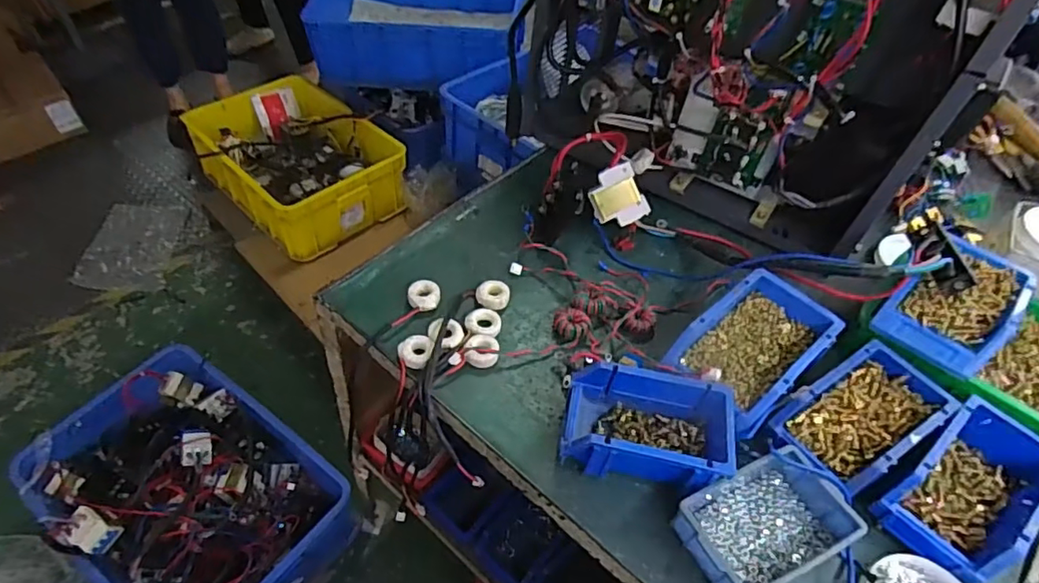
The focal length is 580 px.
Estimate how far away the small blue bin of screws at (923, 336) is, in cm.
64.5
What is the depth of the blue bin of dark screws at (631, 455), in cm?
60.3
